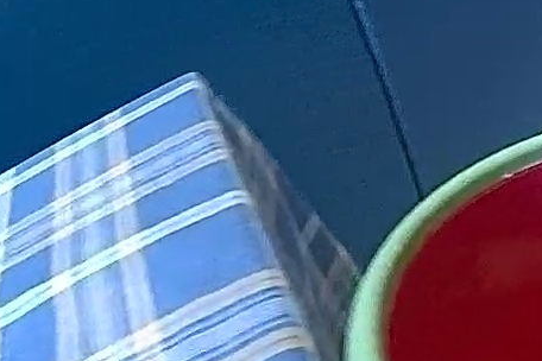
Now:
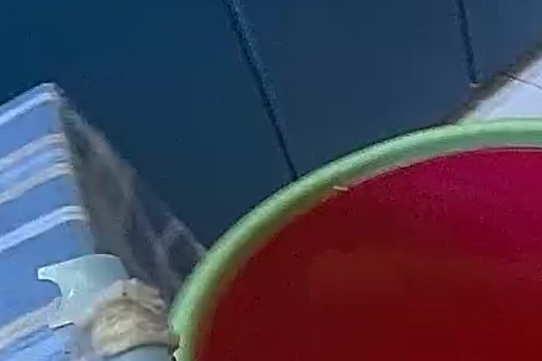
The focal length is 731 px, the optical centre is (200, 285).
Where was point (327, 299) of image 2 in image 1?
[489, 289]
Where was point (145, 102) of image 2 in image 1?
[269, 99]
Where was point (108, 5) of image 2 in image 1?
[232, 1]
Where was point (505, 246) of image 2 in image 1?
out of view
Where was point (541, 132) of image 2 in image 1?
out of view
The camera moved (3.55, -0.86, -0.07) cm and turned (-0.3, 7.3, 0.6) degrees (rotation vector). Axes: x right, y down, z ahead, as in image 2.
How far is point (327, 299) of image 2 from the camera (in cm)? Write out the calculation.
Same point in image 1: (489, 289)
Lens distortion: too large to triangulate
Depth by eye ≈ 35.8 cm
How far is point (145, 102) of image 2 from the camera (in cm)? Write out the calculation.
Same point in image 1: (269, 99)
Lens distortion: too large to triangulate
Depth by eye ≈ 82.5 cm
